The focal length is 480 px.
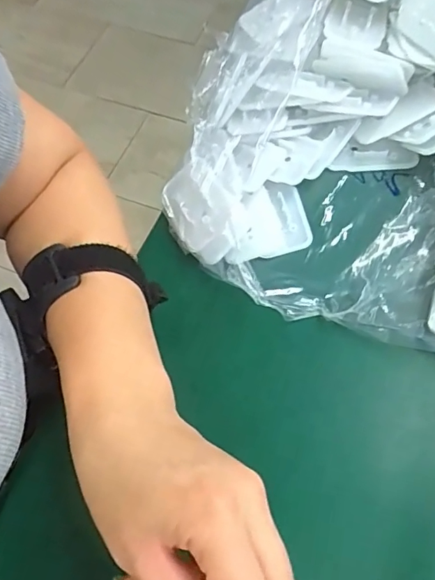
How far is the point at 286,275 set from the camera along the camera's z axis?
328 mm

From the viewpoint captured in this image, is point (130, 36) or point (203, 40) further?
point (130, 36)

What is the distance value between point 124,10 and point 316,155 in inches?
56.98

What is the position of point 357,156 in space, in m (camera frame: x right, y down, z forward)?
(0.105, -0.099, 0.356)

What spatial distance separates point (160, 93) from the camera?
4.422 ft

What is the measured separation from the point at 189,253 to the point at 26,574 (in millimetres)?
219

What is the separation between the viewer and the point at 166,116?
1336 millimetres

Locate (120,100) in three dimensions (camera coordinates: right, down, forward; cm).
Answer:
(-26.9, -53.5, 141.0)

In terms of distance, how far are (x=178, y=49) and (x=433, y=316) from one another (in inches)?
52.47

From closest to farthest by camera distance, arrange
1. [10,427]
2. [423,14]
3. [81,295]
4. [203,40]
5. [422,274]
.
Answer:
[10,427] → [81,295] → [422,274] → [423,14] → [203,40]

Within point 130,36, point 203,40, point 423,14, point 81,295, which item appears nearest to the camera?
point 81,295

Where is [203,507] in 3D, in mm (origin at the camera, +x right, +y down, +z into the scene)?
(-5, 80, 173)

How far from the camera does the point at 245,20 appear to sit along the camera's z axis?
15.19 inches

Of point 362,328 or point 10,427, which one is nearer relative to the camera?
point 10,427

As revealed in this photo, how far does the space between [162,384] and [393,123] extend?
0.832 ft

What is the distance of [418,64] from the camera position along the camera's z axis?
0.33 m

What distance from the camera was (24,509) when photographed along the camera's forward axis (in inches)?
11.04

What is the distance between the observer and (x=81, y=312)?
253 mm

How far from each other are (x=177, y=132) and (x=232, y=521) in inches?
50.34

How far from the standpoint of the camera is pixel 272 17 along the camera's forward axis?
36.8cm

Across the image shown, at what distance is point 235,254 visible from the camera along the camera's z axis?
33.1 centimetres

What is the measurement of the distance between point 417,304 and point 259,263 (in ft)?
0.35

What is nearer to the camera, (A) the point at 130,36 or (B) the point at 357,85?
(B) the point at 357,85
